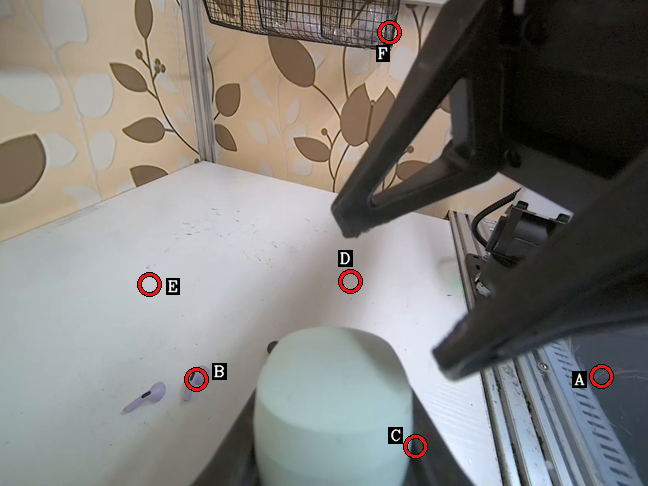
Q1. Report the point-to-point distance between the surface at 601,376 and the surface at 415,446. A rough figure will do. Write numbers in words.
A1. Four hundred forty-three millimetres.

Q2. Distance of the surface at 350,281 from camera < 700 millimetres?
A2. Yes.

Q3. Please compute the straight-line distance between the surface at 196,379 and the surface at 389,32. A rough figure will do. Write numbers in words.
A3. Six hundred twenty millimetres.

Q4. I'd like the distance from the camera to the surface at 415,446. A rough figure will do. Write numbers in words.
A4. Sixty-eight millimetres.

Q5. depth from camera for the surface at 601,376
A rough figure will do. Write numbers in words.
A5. Three hundred thirty-four millimetres.

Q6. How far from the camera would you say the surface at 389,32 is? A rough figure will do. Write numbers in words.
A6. Five hundred nineteen millimetres.

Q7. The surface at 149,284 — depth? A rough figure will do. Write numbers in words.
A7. Three hundred ninety millimetres.

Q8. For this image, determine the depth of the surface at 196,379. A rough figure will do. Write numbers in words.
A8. Two hundred seventy-eight millimetres.

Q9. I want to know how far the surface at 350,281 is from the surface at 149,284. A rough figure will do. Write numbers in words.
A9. Two hundred ninety-three millimetres.

